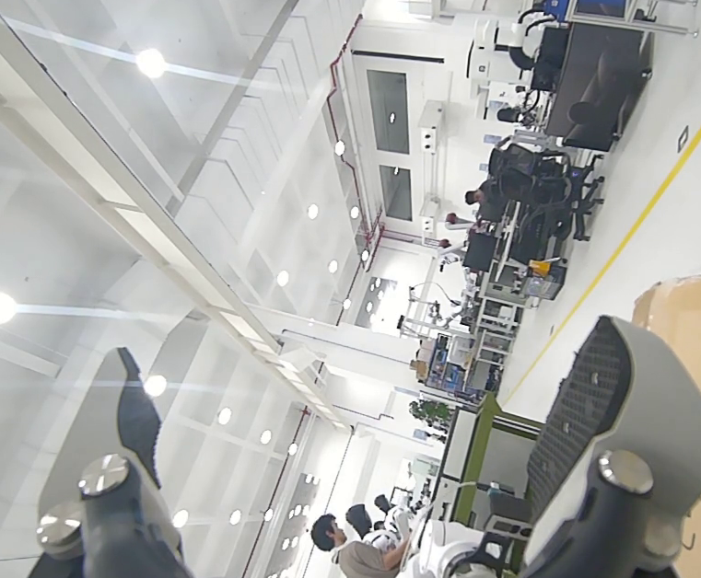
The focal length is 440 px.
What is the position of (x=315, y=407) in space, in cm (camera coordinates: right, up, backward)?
(-62.5, -192.3, -697.0)

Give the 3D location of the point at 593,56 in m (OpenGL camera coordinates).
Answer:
(2.080, 2.012, -3.779)

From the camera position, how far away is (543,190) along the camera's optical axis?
14.878ft

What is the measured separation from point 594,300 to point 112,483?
406.1cm

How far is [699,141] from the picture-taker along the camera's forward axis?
7.699ft

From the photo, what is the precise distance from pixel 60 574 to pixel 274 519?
24.570 feet

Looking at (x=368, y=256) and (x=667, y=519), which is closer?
(x=667, y=519)

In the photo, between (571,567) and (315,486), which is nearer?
(571,567)

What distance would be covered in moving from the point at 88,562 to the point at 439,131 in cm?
702.8

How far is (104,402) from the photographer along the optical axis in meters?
0.098

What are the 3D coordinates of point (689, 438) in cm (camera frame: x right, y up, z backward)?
(5.9, -2.6, -7.1)

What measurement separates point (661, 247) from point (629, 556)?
306.6 centimetres

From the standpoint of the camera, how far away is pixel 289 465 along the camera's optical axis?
273.00 inches

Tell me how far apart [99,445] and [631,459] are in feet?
0.332

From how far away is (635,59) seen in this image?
12.059 feet

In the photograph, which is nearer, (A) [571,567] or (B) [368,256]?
(A) [571,567]

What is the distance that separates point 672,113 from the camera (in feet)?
9.439

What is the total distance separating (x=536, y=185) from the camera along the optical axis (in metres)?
4.546

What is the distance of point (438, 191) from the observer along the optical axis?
682.4cm

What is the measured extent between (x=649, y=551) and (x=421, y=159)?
7.114 metres

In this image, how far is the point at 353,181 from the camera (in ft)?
23.344
